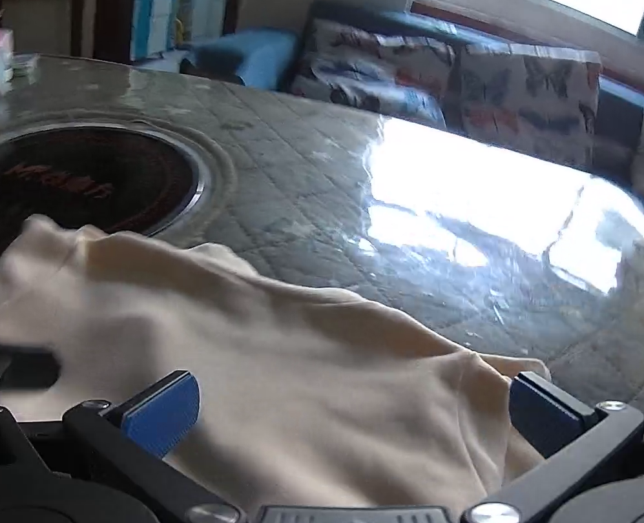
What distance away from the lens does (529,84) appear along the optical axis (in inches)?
66.86

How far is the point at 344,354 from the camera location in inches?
8.25

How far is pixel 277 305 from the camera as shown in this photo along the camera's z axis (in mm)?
225

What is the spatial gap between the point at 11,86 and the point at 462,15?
2.199m

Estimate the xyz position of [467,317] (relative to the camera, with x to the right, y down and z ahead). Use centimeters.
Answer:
(8.7, 3.4, 27.7)

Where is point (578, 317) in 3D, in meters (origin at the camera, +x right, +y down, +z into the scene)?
(0.177, 0.040, 0.298)

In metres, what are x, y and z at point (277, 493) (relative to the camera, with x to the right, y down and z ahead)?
(-0.015, 0.074, 0.141)

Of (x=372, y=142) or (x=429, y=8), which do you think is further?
(x=429, y=8)

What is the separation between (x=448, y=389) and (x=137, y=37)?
327.5 centimetres

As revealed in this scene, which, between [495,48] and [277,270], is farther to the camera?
[495,48]

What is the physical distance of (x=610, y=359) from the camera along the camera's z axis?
265mm

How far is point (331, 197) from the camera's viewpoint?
0.378m

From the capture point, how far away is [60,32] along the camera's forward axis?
6.874ft

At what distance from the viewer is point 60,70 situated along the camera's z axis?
0.581 meters

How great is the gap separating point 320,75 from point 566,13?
1.596m

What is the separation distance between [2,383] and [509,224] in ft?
1.278

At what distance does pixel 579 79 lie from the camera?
1.652 metres

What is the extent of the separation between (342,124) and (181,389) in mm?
457

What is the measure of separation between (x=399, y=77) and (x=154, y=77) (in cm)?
136.4

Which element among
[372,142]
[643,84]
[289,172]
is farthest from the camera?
[643,84]

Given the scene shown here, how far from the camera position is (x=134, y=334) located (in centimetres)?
19.0

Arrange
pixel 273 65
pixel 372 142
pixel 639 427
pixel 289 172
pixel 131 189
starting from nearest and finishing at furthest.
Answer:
pixel 639 427
pixel 131 189
pixel 289 172
pixel 372 142
pixel 273 65

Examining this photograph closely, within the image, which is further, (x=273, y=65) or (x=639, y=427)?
(x=273, y=65)
